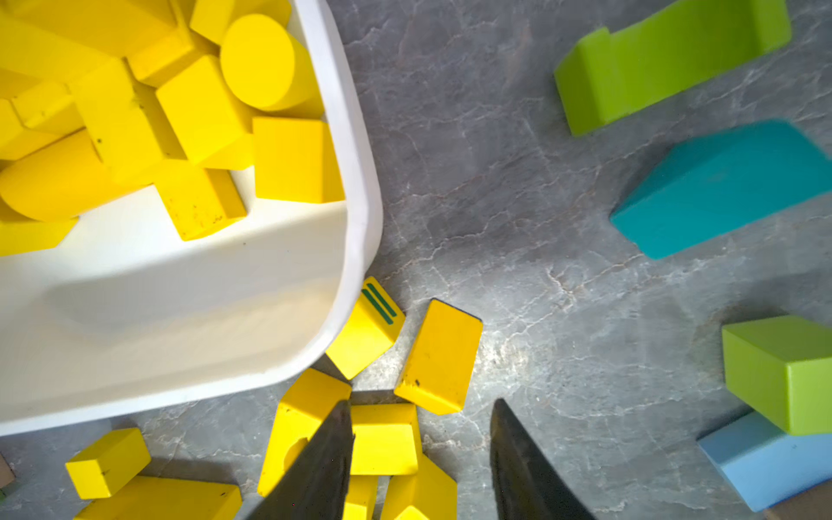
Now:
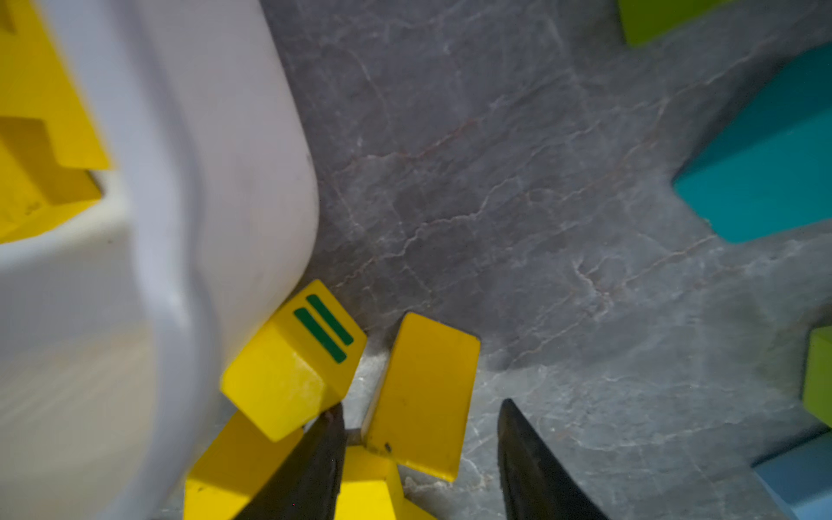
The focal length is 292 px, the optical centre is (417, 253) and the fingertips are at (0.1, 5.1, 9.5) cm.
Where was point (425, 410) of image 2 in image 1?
[442, 361]
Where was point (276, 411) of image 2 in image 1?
[350, 355]
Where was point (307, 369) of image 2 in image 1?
[371, 326]
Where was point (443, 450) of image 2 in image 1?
[454, 389]
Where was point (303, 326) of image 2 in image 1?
[368, 300]
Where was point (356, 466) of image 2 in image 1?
[389, 411]
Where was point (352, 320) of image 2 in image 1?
[395, 303]
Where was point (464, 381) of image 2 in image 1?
[471, 348]
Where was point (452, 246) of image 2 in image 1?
[464, 254]
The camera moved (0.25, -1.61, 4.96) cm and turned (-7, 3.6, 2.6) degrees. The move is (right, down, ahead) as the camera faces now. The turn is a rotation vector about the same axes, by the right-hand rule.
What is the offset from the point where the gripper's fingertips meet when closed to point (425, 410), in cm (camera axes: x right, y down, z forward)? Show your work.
In image 1: (442, 361)
Lens distortion: small
Corrected for the turn = (442, 361) rotated by (7, -3.6, -2.6) degrees = (427, 321)
Disparity in y = 321 - 410 = -89 px
Pixels from centre = 321 - 253 = 68 px
Depth = (focal length * move down - pixels from centre * move ahead) / disparity = (292 * (-1.61) - 68 * 4.96) / (-89) = (-470.12 - 337.28) / (-89) = -807.4 / (-89) = 9.1 cm
Right of the camera ≈ 0.3 cm
Down from the camera ≈ 4.5 cm
Offset = (right, down, depth) - fingertips = (0.3, 4.5, 9.1) - (0.1, 5.1, 9.5) = (0.2, -0.6, -0.4) cm
If I closed now, would that point be between the fingertips? yes
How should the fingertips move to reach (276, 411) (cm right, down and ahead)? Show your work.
In image 1: (350, 355)
Lens distortion: small
Corrected for the turn = (350, 355) rotated by (7, -3.6, -2.6) degrees = (337, 321)
Disparity in y = 321 - 411 = -90 px
Pixels from centre = 321 - 253 = 68 px
Depth = (focal length * move down - pixels from centre * move ahead) / disparity = (292 * (-1.61) - 68 * 4.96) / (-90) = (-470.12 - 337.28) / (-90) = -807.4 / (-90) = 9.0 cm
Right of the camera ≈ -4.3 cm
Down from the camera ≈ 4.5 cm
Offset = (right, down, depth) - fingertips = (-4.3, 4.5, 9.0) - (0.1, 5.1, 9.5) = (-4.4, -0.6, -0.5) cm
If I closed now, would that point be between the fingertips? maybe
